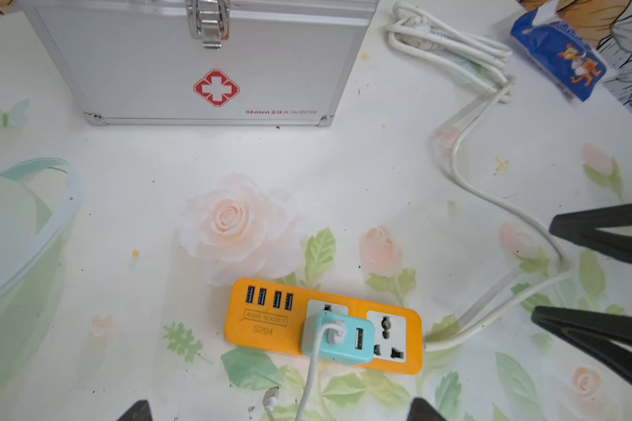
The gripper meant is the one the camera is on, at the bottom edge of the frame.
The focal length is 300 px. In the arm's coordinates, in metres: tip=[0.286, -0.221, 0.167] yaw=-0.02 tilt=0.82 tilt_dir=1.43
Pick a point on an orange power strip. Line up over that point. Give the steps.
Orange power strip: pixel (270, 309)
Going straight down, the gripper lands at: (258, 384)
Gap right in the picture: about 0.007 m
Gap up in the picture: about 0.054 m
Picture right, in the arm's axes = (cos(yaw), sin(yaw)) = (cos(-0.02), sin(-0.02)) = (1.000, -0.020)
Picture up, in the arm's axes = (-sin(yaw), cos(yaw)) = (0.020, 1.000)
Move = gap right * picture right + gap up * picture up = 0.007 * (1.000, -0.020) + 0.054 * (0.020, 1.000) = (0.008, 0.054) m
Goal = tip + move = (0.286, -0.221) + (0.008, 0.054) = (0.294, -0.167) m
Distance to move = sqrt(0.008^2 + 0.054^2) = 0.055 m
Lined up to begin with (within 0.02 m)? 0.055 >= 0.02, so no
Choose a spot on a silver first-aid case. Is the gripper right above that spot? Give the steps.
Silver first-aid case: pixel (162, 54)
Going straight down, the gripper lands at: (258, 384)
Gap right in the picture: about -0.087 m
Gap up in the picture: about 0.237 m
Picture right, in the arm's axes = (cos(yaw), sin(yaw)) = (cos(-0.02), sin(-0.02)) = (1.000, -0.020)
Picture up, in the arm's axes = (-sin(yaw), cos(yaw)) = (0.020, 1.000)
Move = gap right * picture right + gap up * picture up = -0.087 * (1.000, -0.020) + 0.237 * (0.020, 1.000) = (-0.082, 0.239) m
Goal = tip + move = (0.286, -0.221) + (-0.082, 0.239) = (0.204, 0.018) m
Distance to move = sqrt((-0.082)^2 + 0.239^2) = 0.253 m
Lined up (within 0.02 m)? 0.253 >= 0.02, so no
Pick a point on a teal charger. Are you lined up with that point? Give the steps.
Teal charger: pixel (354, 352)
Going straight down, the gripper lands at: (258, 384)
Gap right in the picture: about 0.058 m
Gap up in the picture: about 0.021 m
Picture right, in the arm's axes = (cos(yaw), sin(yaw)) = (cos(-0.02), sin(-0.02)) = (1.000, -0.020)
Picture up, in the arm's axes = (-sin(yaw), cos(yaw)) = (0.020, 1.000)
Move = gap right * picture right + gap up * picture up = 0.058 * (1.000, -0.020) + 0.021 * (0.020, 1.000) = (0.058, 0.020) m
Goal = tip + move = (0.286, -0.221) + (0.058, 0.020) = (0.344, -0.201) m
Distance to move = sqrt(0.058^2 + 0.020^2) = 0.061 m
Lined up (within 0.02 m)? 0.061 >= 0.02, so no
